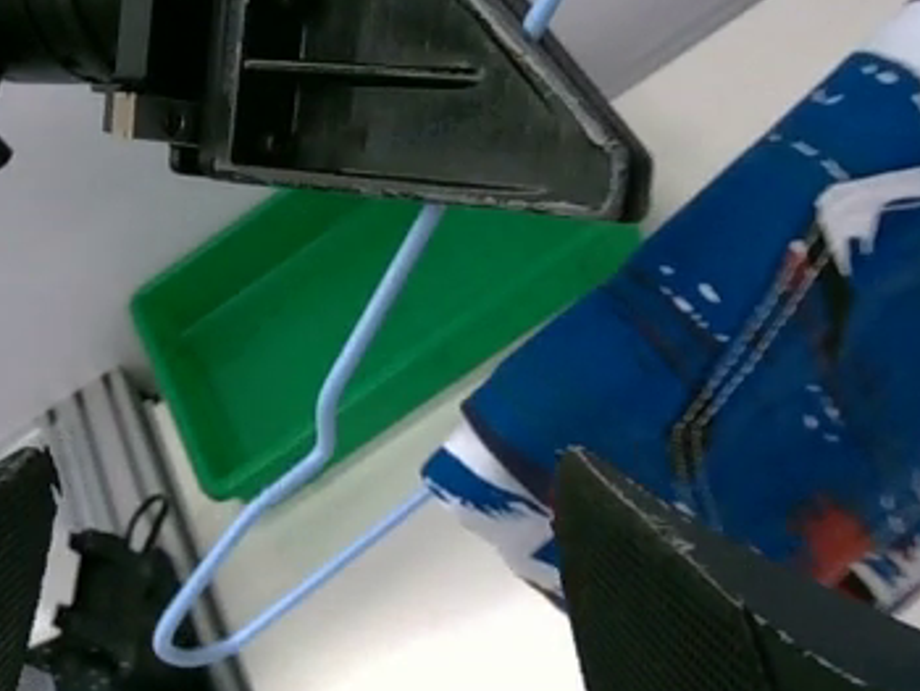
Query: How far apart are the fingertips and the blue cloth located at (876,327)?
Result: 17.8cm.
